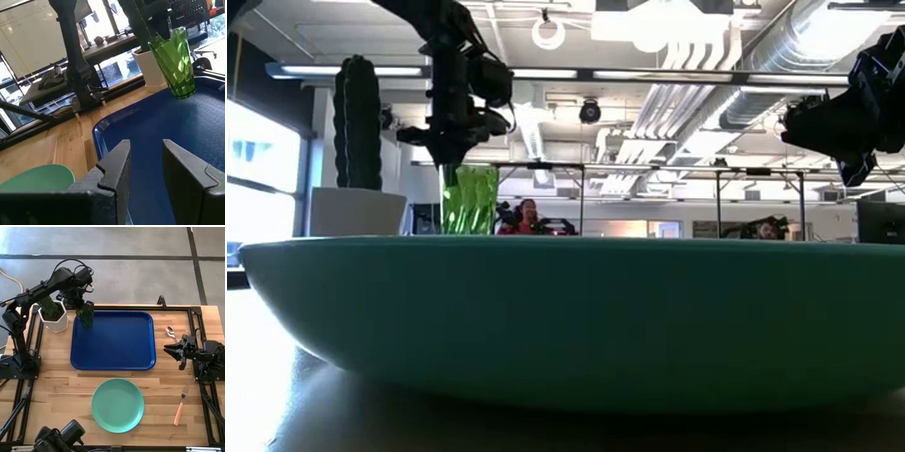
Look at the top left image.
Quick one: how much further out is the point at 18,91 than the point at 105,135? 3.05m
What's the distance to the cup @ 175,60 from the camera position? 0.48m
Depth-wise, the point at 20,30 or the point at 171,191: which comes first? The point at 171,191
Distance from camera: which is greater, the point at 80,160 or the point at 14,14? The point at 14,14
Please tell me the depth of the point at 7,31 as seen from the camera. 3.00m
